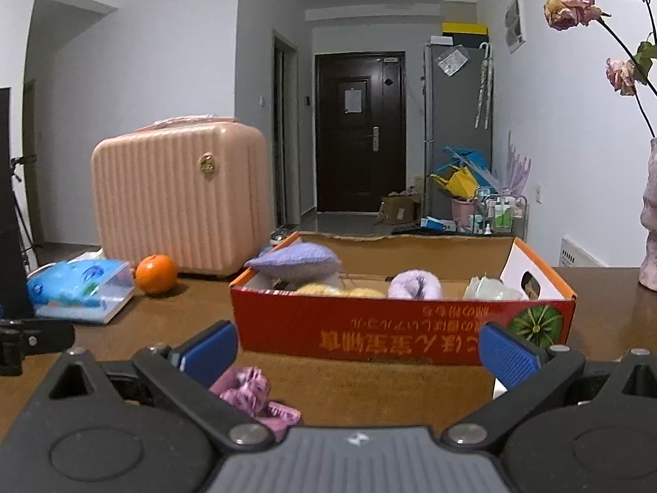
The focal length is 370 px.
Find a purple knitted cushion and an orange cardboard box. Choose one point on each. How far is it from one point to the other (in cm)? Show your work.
Purple knitted cushion: pixel (298, 263), depth ~ 37.5 cm
Orange cardboard box: pixel (279, 321), depth ~ 34.3 cm
Difference across the image ~ 5.6 cm
Depth difference = 37.5 - 34.3 = 3.2 cm
Straight-line distance = sqrt(difference across the image**2 + depth difference**2) = sqrt(5.6**2 + 3.2**2) = 6.4 cm
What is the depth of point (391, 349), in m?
0.336
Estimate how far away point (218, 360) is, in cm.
11.0
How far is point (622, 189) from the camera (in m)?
0.940
